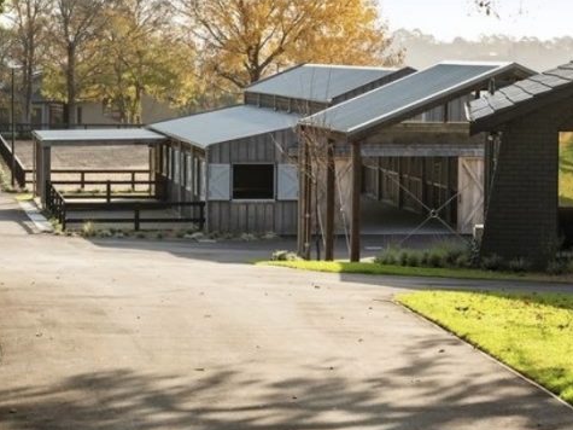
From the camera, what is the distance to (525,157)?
28164 millimetres

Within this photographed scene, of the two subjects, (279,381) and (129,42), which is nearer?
(279,381)

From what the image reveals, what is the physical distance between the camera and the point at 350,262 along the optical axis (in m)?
30.0

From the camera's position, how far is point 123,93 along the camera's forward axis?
77501 mm

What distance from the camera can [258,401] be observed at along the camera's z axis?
1277 centimetres

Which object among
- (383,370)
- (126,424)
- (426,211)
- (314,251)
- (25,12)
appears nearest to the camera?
(126,424)

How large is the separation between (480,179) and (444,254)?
9653 millimetres

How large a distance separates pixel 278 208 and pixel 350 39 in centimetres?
3429

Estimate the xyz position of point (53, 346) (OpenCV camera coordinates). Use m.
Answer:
(-2.31, 1.30, 15.30)

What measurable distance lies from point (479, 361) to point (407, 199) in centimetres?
3062

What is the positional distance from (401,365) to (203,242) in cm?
2509

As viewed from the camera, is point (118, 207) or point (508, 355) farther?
point (118, 207)

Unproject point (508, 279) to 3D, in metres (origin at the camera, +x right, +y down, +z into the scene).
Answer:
(3.91, 1.14, 27.00)

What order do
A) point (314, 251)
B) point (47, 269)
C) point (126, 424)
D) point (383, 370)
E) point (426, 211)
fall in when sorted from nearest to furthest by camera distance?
point (126, 424), point (383, 370), point (47, 269), point (314, 251), point (426, 211)

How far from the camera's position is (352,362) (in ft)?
48.9

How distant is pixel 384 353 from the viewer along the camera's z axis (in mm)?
15576

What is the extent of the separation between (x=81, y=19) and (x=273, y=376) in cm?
6078

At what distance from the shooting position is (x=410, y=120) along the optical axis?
3568 cm

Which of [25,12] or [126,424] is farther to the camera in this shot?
[25,12]

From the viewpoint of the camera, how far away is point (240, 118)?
162ft

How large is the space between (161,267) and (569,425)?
1496cm

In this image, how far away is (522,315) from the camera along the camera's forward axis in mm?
18901

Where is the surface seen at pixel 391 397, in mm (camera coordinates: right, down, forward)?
(893, 1554, 13080)
